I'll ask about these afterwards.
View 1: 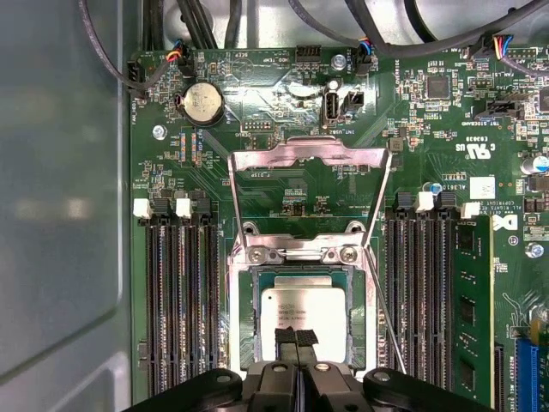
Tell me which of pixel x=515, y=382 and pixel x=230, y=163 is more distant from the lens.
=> Pixel x=515, y=382
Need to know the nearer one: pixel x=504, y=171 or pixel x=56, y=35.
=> Pixel x=56, y=35
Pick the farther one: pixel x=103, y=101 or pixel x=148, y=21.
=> Pixel x=148, y=21
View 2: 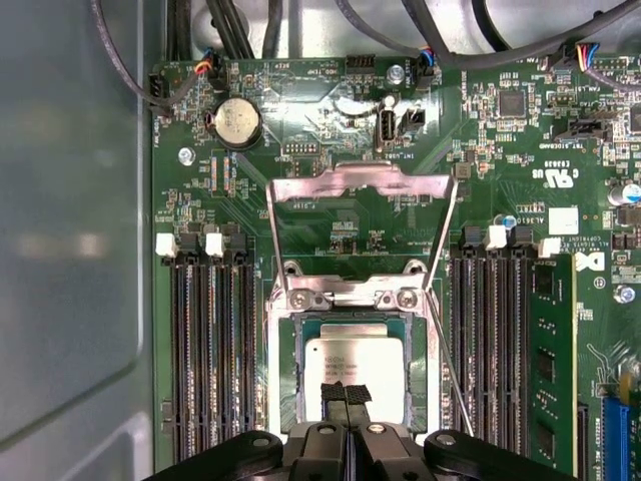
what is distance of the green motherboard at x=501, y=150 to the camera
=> 17.6 cm
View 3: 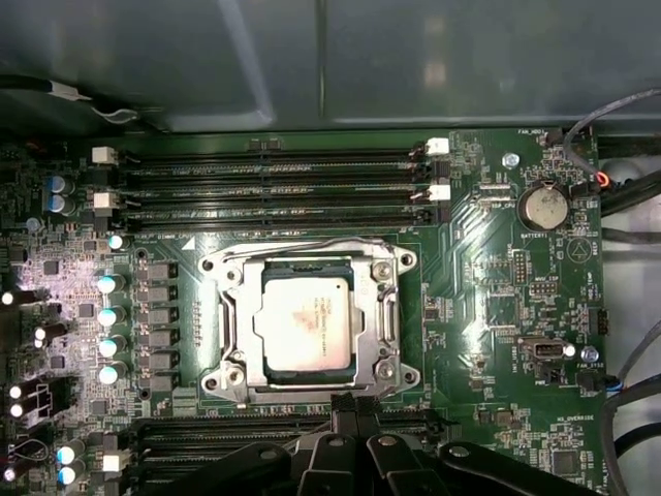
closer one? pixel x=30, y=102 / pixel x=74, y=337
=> Pixel x=30, y=102
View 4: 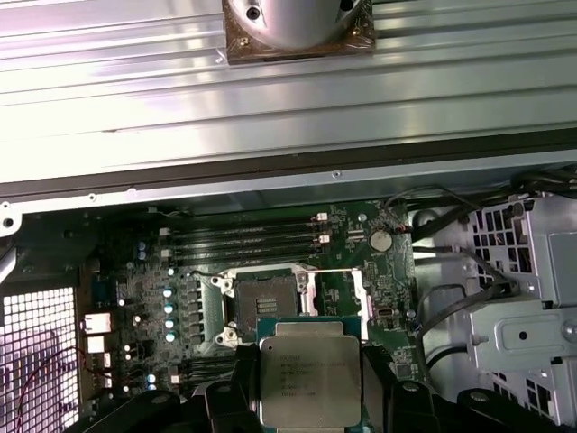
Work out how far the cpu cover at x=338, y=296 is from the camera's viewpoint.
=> 33.8 cm
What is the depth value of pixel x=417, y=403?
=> 10.0 cm
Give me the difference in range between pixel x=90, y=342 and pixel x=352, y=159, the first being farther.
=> 11.3 cm
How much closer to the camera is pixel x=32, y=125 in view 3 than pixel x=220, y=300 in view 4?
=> 16.1 cm
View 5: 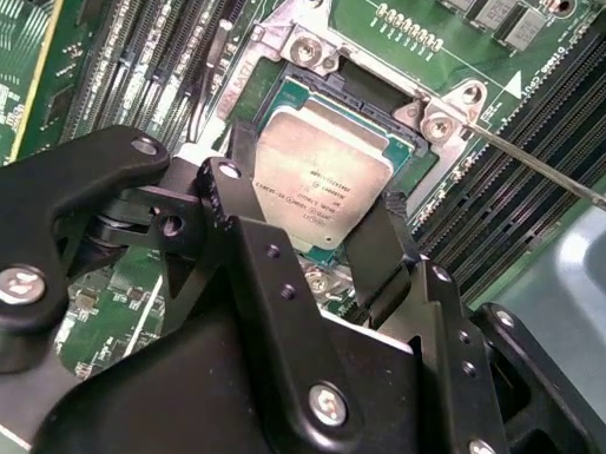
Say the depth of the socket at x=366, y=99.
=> 14.1 cm
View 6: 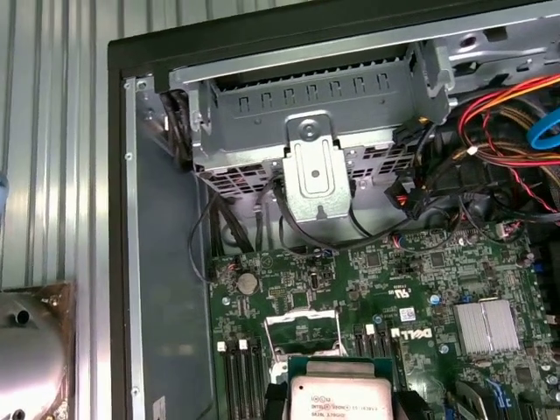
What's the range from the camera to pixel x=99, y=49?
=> 21.7 cm
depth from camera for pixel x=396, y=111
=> 16.3 cm
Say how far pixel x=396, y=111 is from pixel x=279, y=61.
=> 6.0 cm
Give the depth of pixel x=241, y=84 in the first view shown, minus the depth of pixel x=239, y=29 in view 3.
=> 6.3 cm
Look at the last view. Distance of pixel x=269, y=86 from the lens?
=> 17.4 cm
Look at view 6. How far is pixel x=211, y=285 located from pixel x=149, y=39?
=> 13.2 cm
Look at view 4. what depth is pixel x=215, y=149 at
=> 37.9 cm
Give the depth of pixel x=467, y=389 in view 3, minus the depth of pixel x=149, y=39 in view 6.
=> 4.0 cm
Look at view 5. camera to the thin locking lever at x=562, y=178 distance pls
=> 10.6 cm
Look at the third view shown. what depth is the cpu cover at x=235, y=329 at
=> 18.9 cm
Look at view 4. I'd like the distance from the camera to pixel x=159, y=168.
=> 19.8 cm
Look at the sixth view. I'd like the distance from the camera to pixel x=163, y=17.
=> 22.0 cm
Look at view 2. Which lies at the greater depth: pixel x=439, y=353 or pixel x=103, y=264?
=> Pixel x=439, y=353
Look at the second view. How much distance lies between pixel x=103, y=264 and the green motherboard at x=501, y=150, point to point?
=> 17.2 cm
